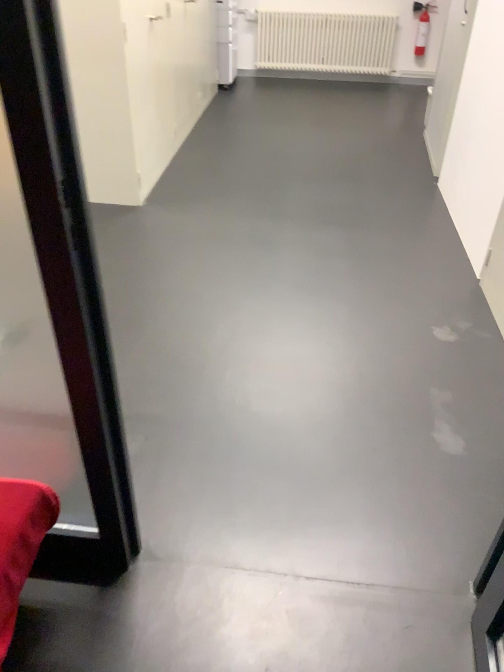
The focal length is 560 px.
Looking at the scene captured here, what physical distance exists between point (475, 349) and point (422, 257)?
793 mm

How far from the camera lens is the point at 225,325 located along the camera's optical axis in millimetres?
2434

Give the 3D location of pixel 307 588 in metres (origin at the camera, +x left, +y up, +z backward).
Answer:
(-0.15, -0.68, -1.46)

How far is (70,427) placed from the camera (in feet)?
4.61

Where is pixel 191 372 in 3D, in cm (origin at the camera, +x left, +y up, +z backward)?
(23, -17, -217)

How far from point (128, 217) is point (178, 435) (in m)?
1.80

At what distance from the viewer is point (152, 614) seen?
1400 millimetres

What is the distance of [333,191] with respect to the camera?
3.69 metres

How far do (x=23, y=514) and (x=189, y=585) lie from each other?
48cm

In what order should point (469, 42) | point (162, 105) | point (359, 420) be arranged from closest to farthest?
point (359, 420) → point (469, 42) → point (162, 105)

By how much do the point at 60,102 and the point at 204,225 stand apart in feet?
7.76

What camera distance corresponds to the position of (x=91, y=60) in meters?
3.01

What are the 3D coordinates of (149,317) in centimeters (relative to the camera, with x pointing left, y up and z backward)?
(45, 5, -247)

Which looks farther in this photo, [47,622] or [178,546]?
[178,546]

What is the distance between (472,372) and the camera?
2.20 m

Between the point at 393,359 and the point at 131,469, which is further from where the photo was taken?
the point at 393,359

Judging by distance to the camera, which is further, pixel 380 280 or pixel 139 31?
pixel 139 31

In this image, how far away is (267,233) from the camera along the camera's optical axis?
315 cm

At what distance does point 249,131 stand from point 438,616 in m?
4.10

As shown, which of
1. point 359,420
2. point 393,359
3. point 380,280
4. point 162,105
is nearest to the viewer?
point 359,420

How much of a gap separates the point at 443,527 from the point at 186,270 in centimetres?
171

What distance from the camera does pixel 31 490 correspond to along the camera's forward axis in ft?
4.20

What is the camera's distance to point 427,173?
398cm
